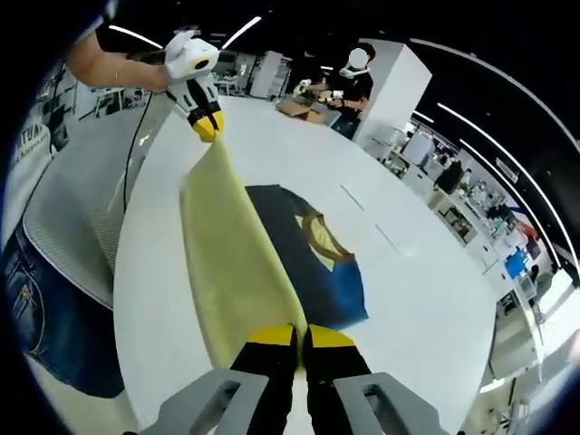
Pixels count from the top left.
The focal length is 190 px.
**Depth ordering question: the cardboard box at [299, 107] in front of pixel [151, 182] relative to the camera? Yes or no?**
no

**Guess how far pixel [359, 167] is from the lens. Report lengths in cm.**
80.8 cm

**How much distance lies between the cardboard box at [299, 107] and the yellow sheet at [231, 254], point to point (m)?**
1.403 m

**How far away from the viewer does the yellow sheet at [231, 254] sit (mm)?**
192 mm

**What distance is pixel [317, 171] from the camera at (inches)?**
23.1 in

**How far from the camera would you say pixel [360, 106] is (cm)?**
130.0 cm

